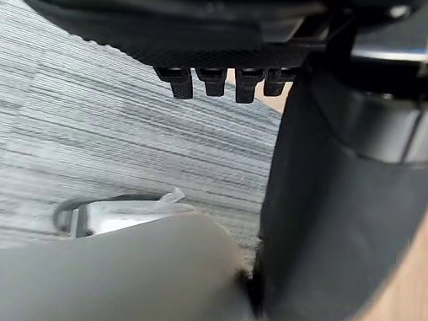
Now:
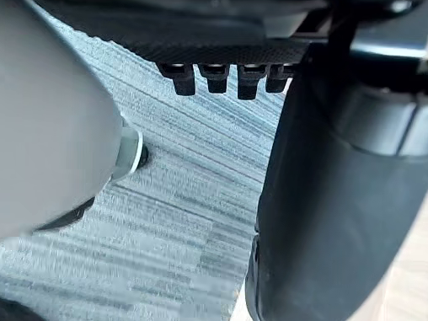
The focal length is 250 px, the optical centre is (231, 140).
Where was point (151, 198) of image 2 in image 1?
hidden
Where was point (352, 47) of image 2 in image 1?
on the gripper
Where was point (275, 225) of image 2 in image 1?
on the gripper
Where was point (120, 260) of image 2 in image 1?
hidden
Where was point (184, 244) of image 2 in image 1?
hidden
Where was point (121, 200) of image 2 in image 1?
hidden
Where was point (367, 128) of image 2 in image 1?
on the gripper
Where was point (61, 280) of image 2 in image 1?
out of view
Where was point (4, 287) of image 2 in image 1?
out of view
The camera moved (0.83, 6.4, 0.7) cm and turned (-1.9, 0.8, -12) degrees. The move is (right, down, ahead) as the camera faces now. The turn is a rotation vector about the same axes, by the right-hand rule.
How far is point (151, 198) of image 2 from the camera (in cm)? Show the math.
Same point in image 1: hidden, so can't triangulate
Depth by eye ~ 48.1 cm
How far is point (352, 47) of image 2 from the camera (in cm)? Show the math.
Same point in image 1: it moves with the camera, so can't triangulate
Depth by eye ~ 4.5 cm
